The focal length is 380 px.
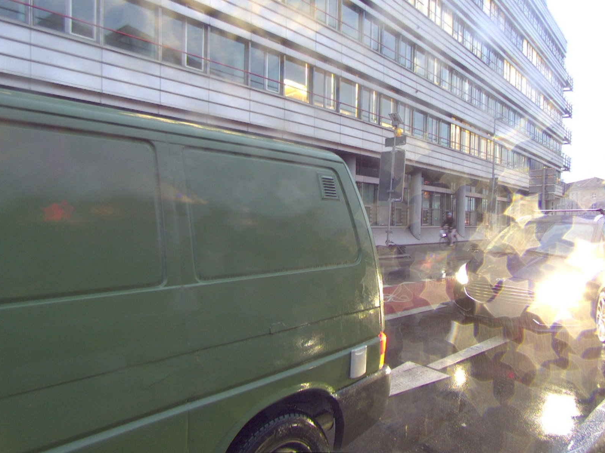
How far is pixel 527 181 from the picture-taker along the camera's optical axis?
3282cm

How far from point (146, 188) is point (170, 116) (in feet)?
1.31

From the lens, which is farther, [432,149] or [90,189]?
[432,149]

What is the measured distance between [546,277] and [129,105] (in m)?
5.06

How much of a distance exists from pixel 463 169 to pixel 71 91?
25.1 meters

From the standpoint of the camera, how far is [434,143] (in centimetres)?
2097

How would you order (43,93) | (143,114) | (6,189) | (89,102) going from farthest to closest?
(143,114) → (89,102) → (43,93) → (6,189)

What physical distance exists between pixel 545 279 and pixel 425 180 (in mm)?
19243

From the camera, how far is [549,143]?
38.2m

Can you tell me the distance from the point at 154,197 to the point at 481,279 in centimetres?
498

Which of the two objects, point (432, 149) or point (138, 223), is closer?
point (138, 223)

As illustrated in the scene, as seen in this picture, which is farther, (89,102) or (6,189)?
(89,102)

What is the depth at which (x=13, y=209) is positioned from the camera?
1.12m

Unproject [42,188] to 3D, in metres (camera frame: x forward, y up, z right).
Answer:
(1.05, 0.10, -0.72)

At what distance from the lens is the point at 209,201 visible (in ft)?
4.55

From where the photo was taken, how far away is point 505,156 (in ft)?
95.0

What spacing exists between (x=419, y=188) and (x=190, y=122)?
820 inches

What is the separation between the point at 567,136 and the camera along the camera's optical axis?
4462 cm

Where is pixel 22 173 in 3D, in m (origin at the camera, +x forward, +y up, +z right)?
(1.16, 0.16, -0.86)

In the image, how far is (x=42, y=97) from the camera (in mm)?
1209

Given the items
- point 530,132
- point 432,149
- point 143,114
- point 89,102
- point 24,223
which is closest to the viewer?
point 24,223

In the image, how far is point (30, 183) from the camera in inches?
41.0

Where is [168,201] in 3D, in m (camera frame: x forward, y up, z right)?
(1.27, 0.08, -0.45)
